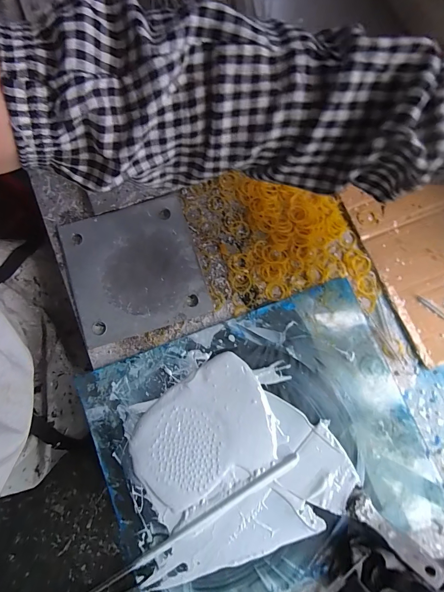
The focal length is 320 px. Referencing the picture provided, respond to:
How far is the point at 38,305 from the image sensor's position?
51.1 centimetres

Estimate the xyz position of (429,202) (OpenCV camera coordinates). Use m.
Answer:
(0.314, -0.149, 0.554)

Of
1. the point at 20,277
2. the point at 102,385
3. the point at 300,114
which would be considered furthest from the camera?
the point at 20,277

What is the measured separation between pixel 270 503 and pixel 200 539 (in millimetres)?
103

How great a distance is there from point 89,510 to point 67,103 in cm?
128.3

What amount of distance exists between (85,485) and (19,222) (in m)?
0.93

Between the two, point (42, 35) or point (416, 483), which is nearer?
point (42, 35)

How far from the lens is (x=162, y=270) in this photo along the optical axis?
470 millimetres

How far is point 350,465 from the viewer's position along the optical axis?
467 millimetres

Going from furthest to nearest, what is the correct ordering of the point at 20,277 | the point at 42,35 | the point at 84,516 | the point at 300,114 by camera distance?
the point at 84,516 > the point at 20,277 > the point at 300,114 > the point at 42,35

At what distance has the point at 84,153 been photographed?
0.20 meters

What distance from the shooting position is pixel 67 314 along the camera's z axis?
0.54 m

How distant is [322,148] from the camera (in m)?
0.23

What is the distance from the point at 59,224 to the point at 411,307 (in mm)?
546

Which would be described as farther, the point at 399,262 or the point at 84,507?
the point at 84,507

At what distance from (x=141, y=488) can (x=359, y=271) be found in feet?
1.45

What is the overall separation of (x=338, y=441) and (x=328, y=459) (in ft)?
0.09

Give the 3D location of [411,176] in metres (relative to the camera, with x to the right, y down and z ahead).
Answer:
(0.120, -0.079, 0.230)

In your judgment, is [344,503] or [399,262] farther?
[399,262]

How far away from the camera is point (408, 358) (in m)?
0.52

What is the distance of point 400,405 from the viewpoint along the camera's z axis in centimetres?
50.6

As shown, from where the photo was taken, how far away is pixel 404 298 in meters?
0.52

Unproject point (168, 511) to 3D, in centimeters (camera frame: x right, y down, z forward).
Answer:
(-7.7, 28.3, 42.6)
